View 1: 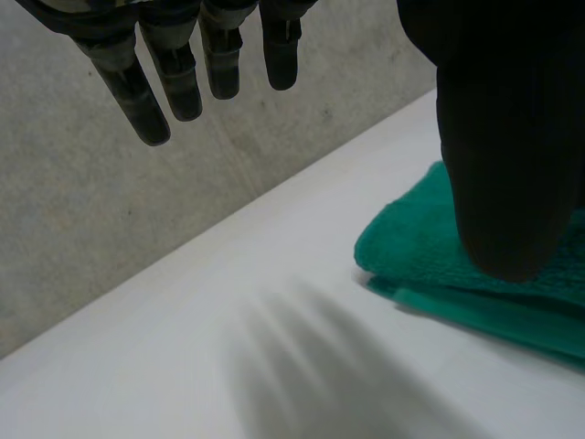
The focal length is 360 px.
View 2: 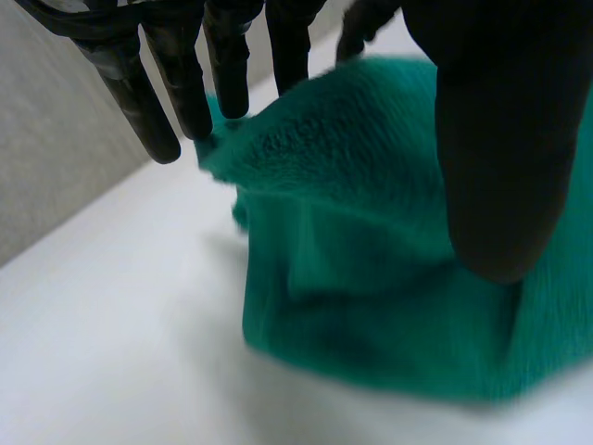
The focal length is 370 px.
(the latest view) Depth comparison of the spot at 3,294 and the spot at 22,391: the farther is the spot at 3,294.
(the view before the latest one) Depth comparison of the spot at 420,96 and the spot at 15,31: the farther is the spot at 420,96.
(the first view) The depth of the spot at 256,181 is 70 centimeters.
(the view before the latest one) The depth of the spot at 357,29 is 72 centimeters.
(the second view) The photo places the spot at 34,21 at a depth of 54 centimeters.
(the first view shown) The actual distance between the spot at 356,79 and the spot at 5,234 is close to 69 centimeters.
